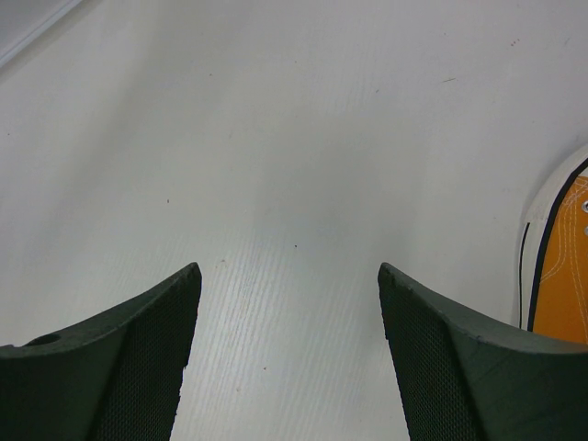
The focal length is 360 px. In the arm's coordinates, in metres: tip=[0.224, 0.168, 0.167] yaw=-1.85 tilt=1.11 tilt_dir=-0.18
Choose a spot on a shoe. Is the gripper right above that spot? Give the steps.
Shoe: at (554, 247)
Where the gripper would land: (330, 289)
Gap right in the picture ≈ 0.159 m
Gap up in the picture ≈ 0.023 m
Picture right, in the arm's axes = (cos(yaw), sin(yaw)) = (cos(-1.85), sin(-1.85)) = (-0.276, -0.961)
Picture up, in the arm's axes = (-sin(yaw), cos(yaw)) = (0.961, -0.276)
Move = gap right * picture right + gap up * picture up = 0.159 * (-0.276, -0.961) + 0.023 * (0.961, -0.276) = (-0.022, -0.159) m
Goal = tip + move = (0.224, 0.168) + (-0.022, -0.159) = (0.202, 0.009) m
Length of the move = sqrt((-0.022)^2 + (-0.159)^2) = 0.161 m
Lined up (within 0.02 m)? 0.161 >= 0.02, so no
